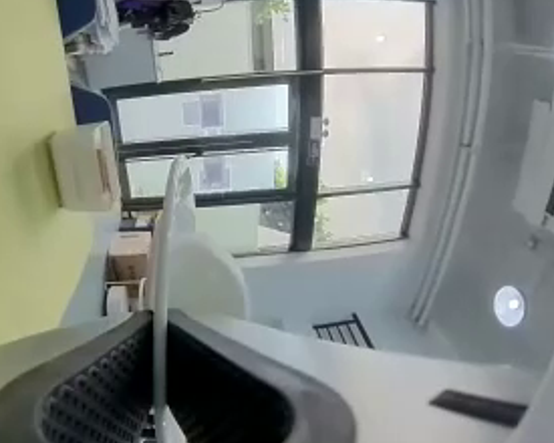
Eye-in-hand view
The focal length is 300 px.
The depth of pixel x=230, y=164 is 13 feet.
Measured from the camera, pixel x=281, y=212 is 15 feet away.
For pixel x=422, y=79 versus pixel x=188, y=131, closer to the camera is pixel x=188, y=131.
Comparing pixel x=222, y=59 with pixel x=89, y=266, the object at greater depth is pixel x=222, y=59.
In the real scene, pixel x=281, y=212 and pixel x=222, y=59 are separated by 8 feet, point to point.
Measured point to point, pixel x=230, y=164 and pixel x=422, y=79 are 10 feet apart.
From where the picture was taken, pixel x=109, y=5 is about 6 feet away.
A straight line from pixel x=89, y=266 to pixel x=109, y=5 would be 8 feet long.
